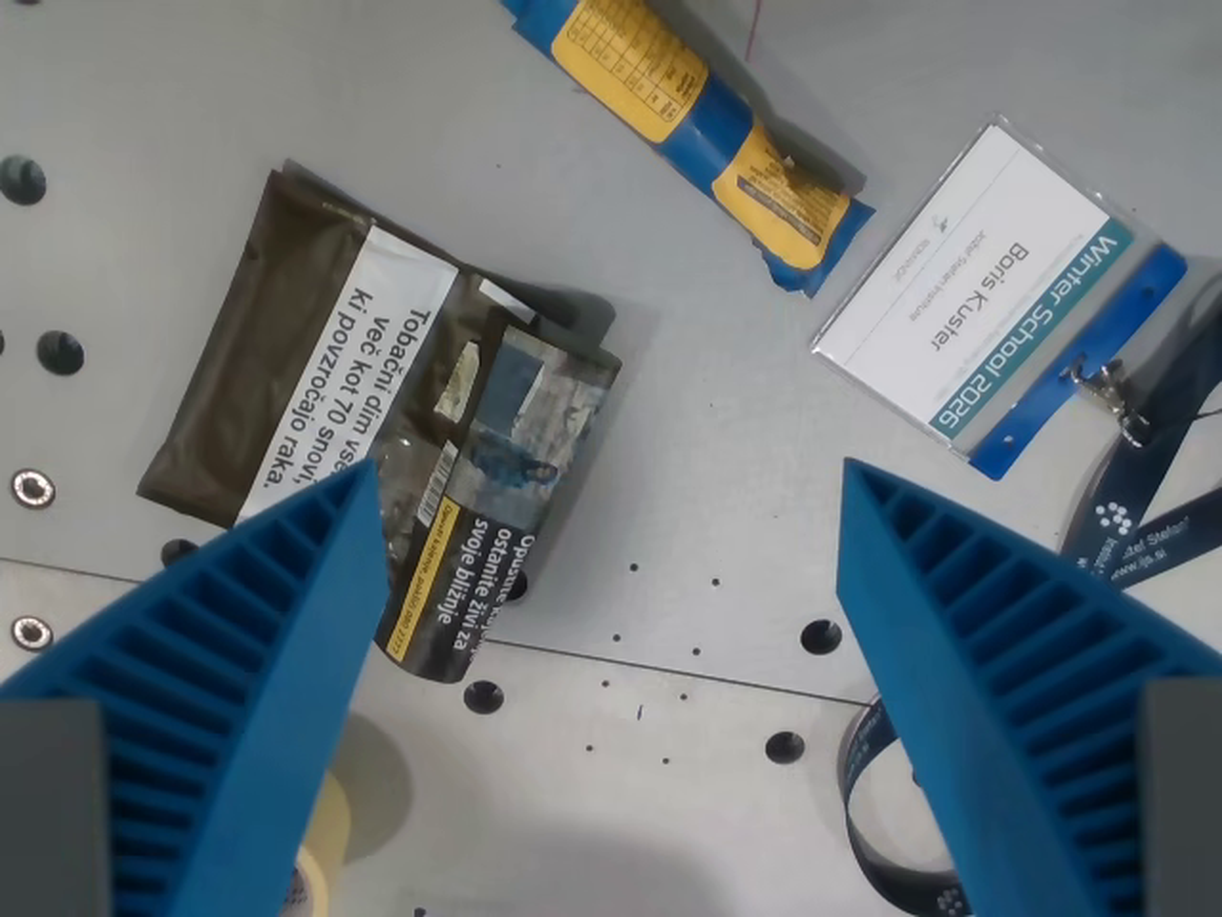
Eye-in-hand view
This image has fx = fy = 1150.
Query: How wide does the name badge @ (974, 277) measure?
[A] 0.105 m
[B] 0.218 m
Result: A
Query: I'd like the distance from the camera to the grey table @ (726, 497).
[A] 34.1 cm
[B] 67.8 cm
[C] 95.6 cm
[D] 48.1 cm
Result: D
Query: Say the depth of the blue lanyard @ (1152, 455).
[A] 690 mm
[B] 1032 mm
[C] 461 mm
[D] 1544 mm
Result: C
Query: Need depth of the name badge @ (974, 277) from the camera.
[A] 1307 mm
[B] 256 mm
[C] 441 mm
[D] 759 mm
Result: C
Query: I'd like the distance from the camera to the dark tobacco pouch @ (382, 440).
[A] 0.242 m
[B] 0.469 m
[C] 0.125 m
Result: B
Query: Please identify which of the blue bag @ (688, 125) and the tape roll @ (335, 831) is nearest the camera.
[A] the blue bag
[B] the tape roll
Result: A
